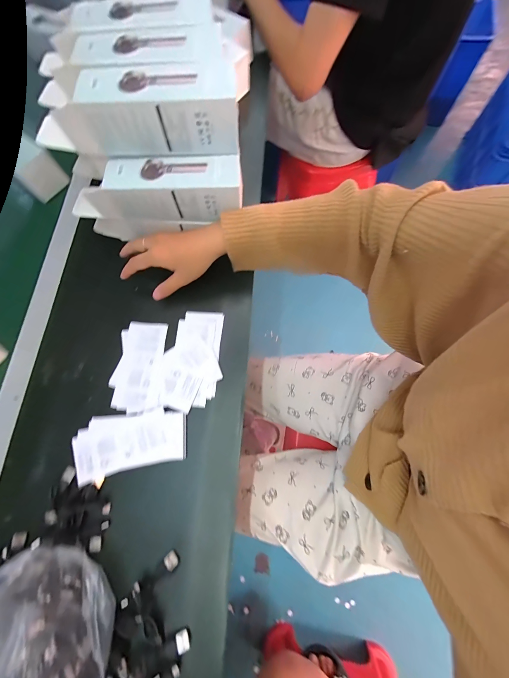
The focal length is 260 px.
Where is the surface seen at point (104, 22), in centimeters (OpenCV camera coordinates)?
(-16.9, -35.7, 29.0)

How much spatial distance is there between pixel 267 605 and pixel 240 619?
0.099 meters

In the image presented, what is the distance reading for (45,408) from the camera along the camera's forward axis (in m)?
0.353

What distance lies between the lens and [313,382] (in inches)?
19.87

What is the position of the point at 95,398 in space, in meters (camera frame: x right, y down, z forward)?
(-0.216, 0.081, 0.350)

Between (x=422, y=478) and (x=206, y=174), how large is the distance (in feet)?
1.337

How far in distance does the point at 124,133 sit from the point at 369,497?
0.568 meters

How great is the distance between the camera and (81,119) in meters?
0.270

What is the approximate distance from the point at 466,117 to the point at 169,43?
192.5 cm

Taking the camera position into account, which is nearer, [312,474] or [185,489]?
[185,489]

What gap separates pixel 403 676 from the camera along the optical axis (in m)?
0.788

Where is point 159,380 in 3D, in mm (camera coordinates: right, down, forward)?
(-132, 58, 355)

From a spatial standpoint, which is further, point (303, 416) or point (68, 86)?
point (303, 416)

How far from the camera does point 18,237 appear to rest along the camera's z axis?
55.2 centimetres

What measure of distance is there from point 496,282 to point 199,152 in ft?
1.083

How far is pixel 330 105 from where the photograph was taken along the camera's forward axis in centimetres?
64.3

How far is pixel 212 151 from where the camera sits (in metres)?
0.305

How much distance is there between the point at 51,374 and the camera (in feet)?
1.192

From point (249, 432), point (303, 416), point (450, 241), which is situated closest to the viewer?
point (450, 241)

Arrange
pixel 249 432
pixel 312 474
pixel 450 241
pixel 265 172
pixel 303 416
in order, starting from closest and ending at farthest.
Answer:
pixel 450 241, pixel 312 474, pixel 303 416, pixel 249 432, pixel 265 172

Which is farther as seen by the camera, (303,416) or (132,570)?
(303,416)

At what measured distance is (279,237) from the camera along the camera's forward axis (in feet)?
1.069

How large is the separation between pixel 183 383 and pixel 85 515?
0.611 feet
